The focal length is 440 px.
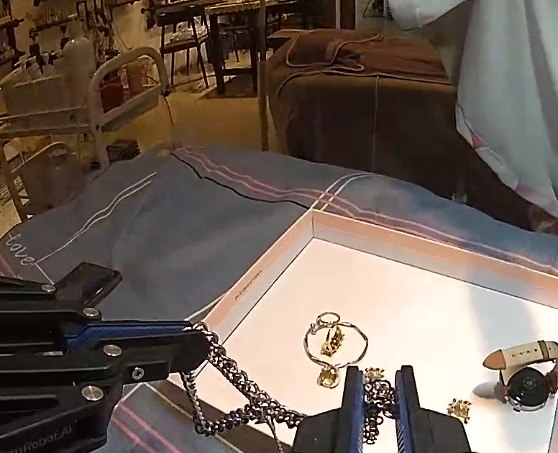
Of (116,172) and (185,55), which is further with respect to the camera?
(185,55)

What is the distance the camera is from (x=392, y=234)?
43.9 centimetres

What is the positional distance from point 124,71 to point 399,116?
76.2 cm

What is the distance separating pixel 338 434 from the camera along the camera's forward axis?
8.8 cm

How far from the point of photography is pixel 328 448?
86 mm

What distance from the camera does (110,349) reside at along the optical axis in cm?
15.7

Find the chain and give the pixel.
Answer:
[250,391]

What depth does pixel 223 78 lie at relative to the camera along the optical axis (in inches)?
145.12

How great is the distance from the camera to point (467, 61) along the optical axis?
1.703 feet

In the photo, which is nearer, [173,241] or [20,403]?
[20,403]

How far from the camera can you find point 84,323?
17.7 centimetres

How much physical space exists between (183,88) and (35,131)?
9.775 feet

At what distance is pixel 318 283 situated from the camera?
44.0cm

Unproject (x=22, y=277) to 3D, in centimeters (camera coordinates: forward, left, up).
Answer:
(52.0, 34.9, -5.7)

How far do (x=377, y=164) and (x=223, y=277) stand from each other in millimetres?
893

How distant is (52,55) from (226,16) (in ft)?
9.045

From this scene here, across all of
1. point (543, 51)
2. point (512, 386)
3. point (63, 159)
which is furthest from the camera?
point (63, 159)

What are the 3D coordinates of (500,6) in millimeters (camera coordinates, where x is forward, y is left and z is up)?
(441, -251, 277)
